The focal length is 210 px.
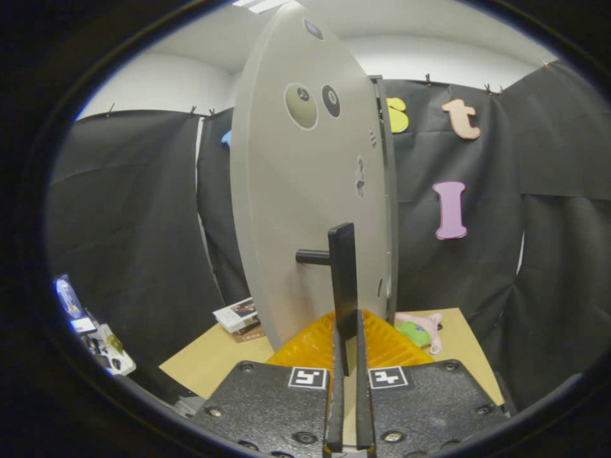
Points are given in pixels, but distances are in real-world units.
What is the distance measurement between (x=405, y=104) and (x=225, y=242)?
1.305 ft

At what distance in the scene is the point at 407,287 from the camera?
28.1 cm

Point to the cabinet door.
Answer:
(308,210)

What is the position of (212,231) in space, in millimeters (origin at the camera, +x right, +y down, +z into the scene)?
(-181, 4, 375)

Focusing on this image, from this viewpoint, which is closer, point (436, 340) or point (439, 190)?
point (436, 340)

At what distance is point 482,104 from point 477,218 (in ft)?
0.716

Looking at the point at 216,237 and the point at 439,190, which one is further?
the point at 216,237

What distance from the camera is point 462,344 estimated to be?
0.142 meters

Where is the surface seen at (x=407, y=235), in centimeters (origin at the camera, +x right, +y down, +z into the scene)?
(14.2, 0.9, 26.8)

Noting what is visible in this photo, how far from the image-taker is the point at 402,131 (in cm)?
24.4

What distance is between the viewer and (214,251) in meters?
0.381

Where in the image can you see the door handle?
[342, 280]

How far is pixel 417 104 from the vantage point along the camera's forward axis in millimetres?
223

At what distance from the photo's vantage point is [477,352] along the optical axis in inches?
4.66

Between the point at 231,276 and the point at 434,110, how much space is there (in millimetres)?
475

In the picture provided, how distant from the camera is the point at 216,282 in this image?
40.4 centimetres

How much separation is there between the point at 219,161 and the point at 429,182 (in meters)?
0.358

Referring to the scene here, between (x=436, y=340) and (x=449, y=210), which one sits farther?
(x=449, y=210)

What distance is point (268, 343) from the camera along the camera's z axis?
20.3 cm
